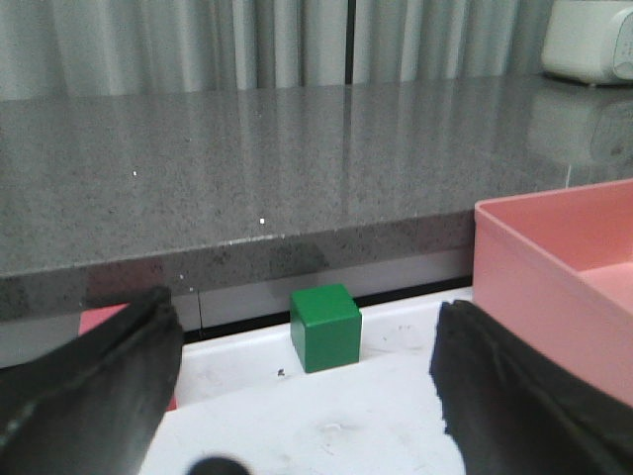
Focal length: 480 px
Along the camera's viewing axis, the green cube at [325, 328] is 38.1 centimetres out.
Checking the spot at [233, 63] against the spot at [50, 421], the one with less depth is the spot at [50, 421].
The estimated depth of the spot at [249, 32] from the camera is 93.8 centimetres.
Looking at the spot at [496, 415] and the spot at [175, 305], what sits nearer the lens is the spot at [496, 415].
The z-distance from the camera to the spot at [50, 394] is 6.8 centimetres.
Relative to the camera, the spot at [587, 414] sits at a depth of 7.0 centimetres.
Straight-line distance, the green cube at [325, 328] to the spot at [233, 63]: 72.7 centimetres.
